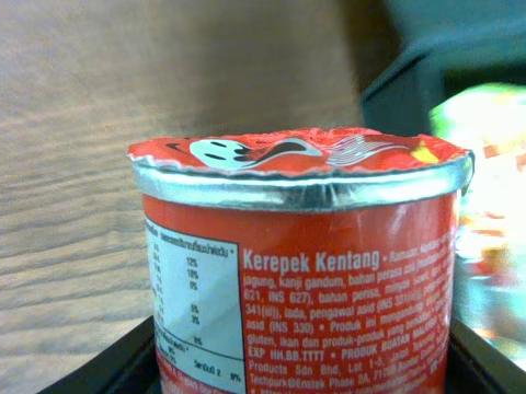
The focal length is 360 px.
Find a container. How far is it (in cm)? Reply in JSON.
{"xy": [301, 219], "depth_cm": 5.2}
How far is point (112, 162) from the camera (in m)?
0.191
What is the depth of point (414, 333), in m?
0.062
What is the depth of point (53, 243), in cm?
19.3
